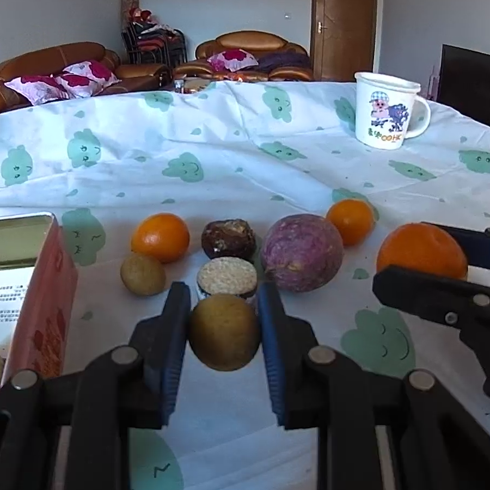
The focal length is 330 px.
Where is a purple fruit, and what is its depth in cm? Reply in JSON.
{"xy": [303, 250], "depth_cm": 17.7}
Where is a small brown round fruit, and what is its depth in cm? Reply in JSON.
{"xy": [225, 326], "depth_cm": 10.0}
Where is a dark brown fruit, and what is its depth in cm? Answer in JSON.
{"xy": [225, 238], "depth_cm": 22.1}
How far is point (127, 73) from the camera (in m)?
3.264
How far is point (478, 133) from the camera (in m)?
0.374
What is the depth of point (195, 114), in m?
0.429
